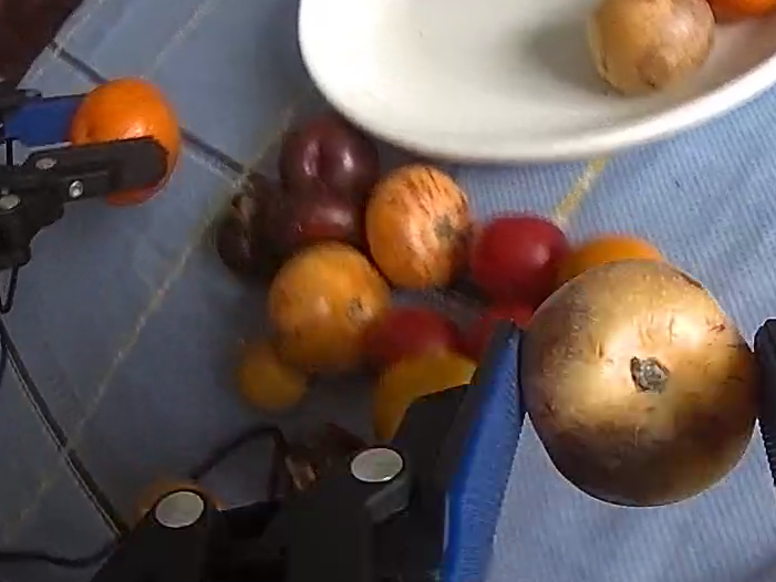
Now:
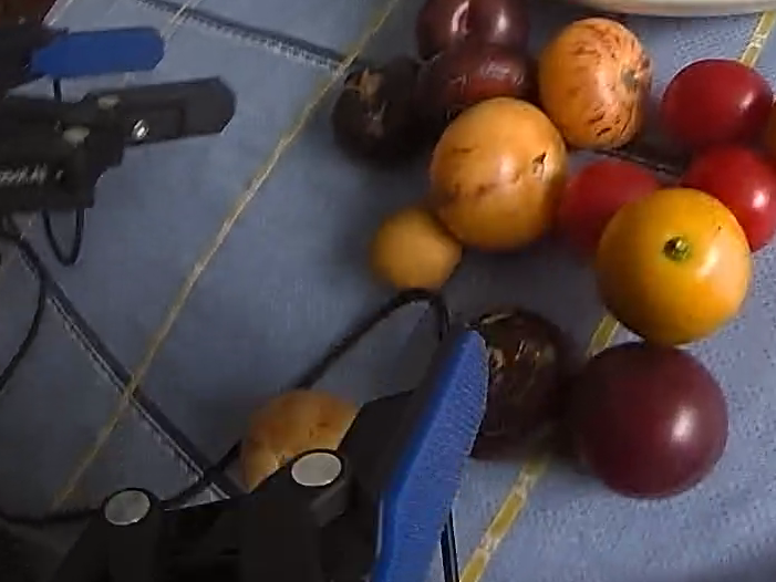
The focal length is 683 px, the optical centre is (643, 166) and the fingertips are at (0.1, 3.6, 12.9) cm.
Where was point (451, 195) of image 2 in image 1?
[280, 333]
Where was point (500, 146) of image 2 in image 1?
[317, 292]
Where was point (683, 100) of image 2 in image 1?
[484, 252]
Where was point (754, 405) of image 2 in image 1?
[523, 538]
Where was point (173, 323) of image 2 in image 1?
[100, 400]
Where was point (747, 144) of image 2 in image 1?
[533, 298]
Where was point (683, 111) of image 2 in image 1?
[483, 262]
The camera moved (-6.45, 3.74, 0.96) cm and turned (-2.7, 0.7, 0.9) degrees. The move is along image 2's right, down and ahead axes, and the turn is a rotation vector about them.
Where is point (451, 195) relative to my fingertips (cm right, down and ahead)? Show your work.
Match in image 1: (280, 333)
Lens distortion: too large to triangulate
Depth by eye ≈ 18.1 cm
Right of the camera = (x - centre x) * depth / focal length = (451 - 643) * 18.1 / 683 = -5.1 cm
Down from the camera = (y - centre y) * depth / focal length = (195 - 166) * 18.1 / 683 = 0.8 cm
Offset = (right, down, depth) - fingertips = (-5.1, 0.8, 18.1) - (0.1, 3.6, 12.9) = (-5.2, -2.8, 5.2) cm
Would the fingertips close on that exact spot? no
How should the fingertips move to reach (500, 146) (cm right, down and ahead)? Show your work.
Match in image 1: (317, 292)
Lens distortion: too large to triangulate
Depth by eye ≈ 18.3 cm
Right of the camera = (x - centre x) * depth / focal length = (500 - 643) * 18.3 / 683 = -3.8 cm
Down from the camera = (y - centre y) * depth / focal length = (146 - 166) * 18.3 / 683 = -0.5 cm
Offset = (right, down, depth) - fingertips = (-3.8, -0.5, 18.3) - (0.1, 3.6, 12.9) = (-3.9, -4.1, 5.4) cm
Would the fingertips close on that exact spot? no
